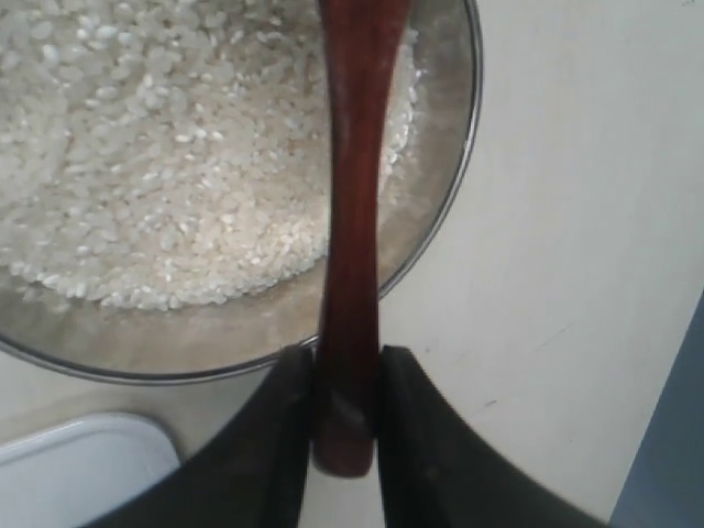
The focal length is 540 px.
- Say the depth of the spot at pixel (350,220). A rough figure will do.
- 93 mm.
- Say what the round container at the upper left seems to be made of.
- It seems to be made of shiny metal, probably stainless steel.
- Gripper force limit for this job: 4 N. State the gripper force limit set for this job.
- The gripper force limit is 4 N.
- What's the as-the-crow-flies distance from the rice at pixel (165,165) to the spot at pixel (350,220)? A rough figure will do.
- 82 mm.
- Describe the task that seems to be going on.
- Scooping or stirring rice
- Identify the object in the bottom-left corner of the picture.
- A white object with a rounded corner, possibly a tray or lid
